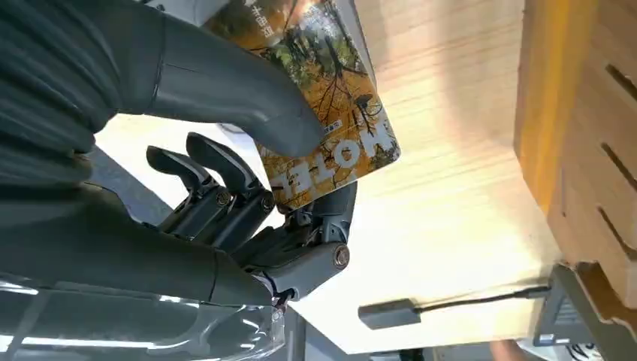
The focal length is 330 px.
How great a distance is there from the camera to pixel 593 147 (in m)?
0.126

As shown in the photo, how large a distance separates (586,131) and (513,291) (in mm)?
318

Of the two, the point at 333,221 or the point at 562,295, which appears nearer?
the point at 333,221

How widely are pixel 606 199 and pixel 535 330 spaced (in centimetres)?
43.8

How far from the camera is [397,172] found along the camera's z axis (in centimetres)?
24.9

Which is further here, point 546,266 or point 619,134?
point 546,266

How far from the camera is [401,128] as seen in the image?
0.714 feet

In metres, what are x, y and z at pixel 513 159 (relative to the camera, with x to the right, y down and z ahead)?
(0.142, -0.017, 0.236)

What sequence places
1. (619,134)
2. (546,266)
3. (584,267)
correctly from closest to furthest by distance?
(619,134)
(584,267)
(546,266)

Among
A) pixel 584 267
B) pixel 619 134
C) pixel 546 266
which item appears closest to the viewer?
pixel 619 134

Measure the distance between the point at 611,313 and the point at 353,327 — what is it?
0.397 m

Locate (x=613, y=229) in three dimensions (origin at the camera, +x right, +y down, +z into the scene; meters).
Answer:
(0.110, 0.018, 0.121)

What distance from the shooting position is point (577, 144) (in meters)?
0.139

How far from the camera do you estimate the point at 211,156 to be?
0.150m

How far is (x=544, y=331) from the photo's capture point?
0.435m

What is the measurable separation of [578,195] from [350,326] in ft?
1.324

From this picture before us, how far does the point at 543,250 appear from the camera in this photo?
31.5 centimetres

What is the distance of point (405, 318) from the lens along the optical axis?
16.59 inches

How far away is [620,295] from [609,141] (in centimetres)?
6.1

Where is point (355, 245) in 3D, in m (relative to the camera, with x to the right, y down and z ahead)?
(0.037, 0.063, 0.329)

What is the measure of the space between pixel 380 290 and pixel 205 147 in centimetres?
31.7

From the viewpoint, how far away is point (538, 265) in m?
0.336
